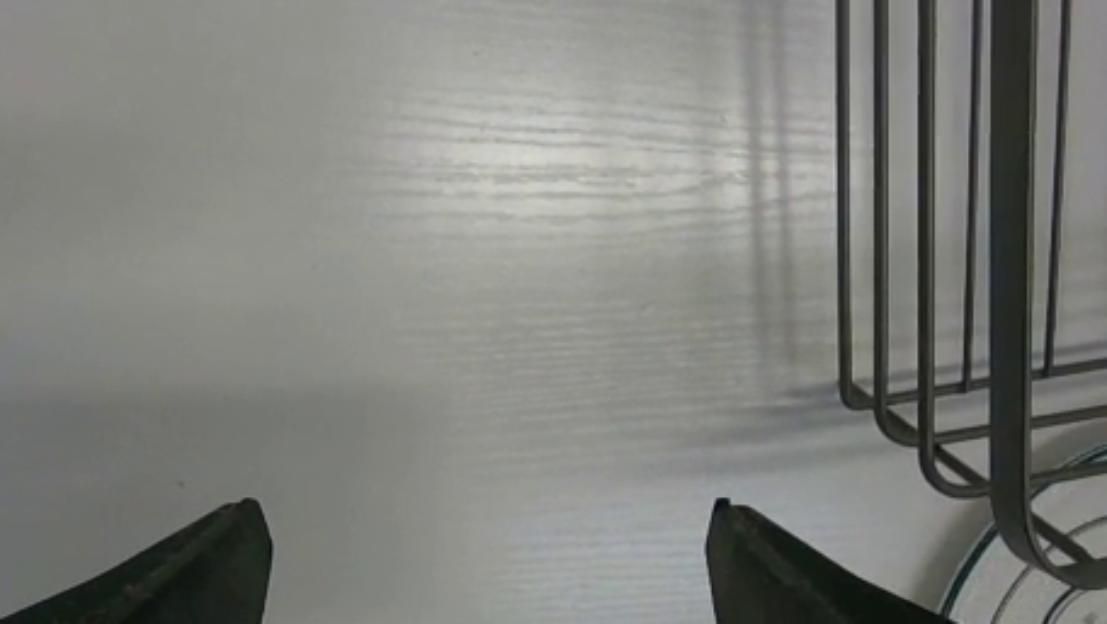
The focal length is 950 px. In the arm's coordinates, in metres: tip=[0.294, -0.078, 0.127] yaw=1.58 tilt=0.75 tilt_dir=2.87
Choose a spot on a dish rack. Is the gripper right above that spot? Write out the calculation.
Dish rack: pixel (1064, 115)
Spot straight below the gripper: (392, 407)
Gap right in the picture ≈ 0.207 m
Gap up in the picture ≈ 0.082 m
Picture right, in the arm's axes = (cos(yaw), sin(yaw)) = (cos(1.58), sin(1.58)) = (-0.009, 1.000)
Picture up, in the arm's axes = (-sin(yaw), cos(yaw)) = (-1.000, -0.009)
Move = gap right × picture right + gap up × picture up = 0.207 × (-0.009, 1.000) + 0.082 × (-1.000, -0.009) = (-0.084, 0.206) m
Target = tip + move = (0.294, -0.078) + (-0.084, 0.206) = (0.210, 0.128) m
Distance to move = √((-0.084)² + 0.206²) = 0.222 m
Lined up (within 0.02 m)? 0.222 ≥ 0.02, so no
